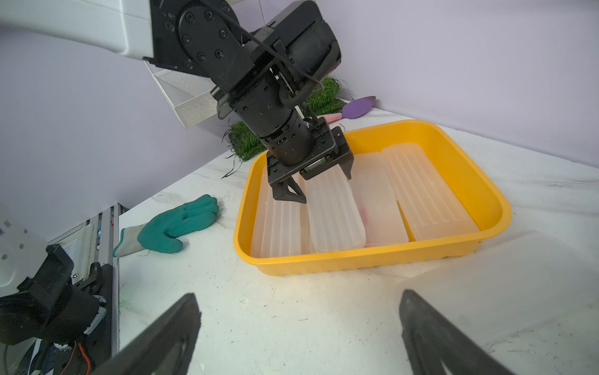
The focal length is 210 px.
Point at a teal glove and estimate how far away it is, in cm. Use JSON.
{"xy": [192, 216], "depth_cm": 44.2}
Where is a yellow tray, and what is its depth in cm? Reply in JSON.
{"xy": [485, 203], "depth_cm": 27.4}
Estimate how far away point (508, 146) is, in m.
0.40
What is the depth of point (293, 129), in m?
0.26
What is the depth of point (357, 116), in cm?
60.0
